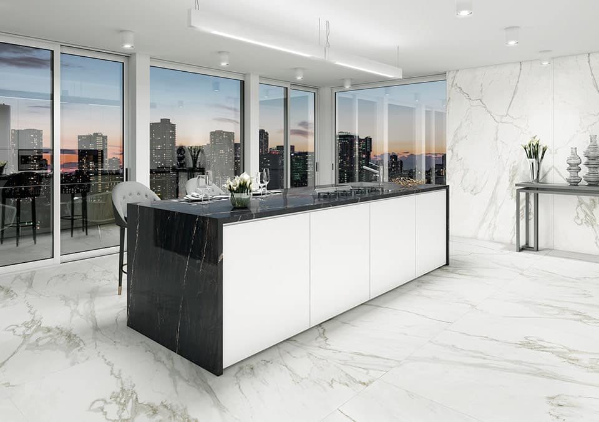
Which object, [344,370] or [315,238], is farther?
[315,238]

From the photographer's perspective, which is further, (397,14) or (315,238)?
(397,14)

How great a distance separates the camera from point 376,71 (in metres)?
4.90

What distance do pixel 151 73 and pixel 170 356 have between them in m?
4.32

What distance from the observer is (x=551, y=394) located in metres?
2.21

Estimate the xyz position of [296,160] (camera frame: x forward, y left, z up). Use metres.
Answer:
(8.27, 0.05, 0.96)

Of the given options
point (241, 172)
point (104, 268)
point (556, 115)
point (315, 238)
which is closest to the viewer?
point (315, 238)

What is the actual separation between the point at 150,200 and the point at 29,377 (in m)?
1.95

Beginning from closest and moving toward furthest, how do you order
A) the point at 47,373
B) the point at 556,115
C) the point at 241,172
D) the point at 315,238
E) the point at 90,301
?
the point at 47,373
the point at 315,238
the point at 90,301
the point at 556,115
the point at 241,172

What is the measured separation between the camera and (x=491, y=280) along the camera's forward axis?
14.2ft

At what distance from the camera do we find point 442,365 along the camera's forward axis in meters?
2.53

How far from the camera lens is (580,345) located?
281cm

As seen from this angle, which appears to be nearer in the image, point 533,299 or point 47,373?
point 47,373

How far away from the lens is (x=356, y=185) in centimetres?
474

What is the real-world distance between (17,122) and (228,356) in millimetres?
3870

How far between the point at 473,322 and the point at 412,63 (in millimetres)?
4085

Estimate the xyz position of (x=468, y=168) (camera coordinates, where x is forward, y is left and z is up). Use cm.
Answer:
(662, -257, 64)

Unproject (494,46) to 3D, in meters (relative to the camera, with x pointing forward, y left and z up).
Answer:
(5.12, -2.29, 1.93)

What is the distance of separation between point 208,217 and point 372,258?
5.49 feet

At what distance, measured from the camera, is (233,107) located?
6867 mm

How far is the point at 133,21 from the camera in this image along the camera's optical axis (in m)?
4.17

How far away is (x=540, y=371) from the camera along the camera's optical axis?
96.7 inches

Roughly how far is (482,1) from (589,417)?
3141 mm
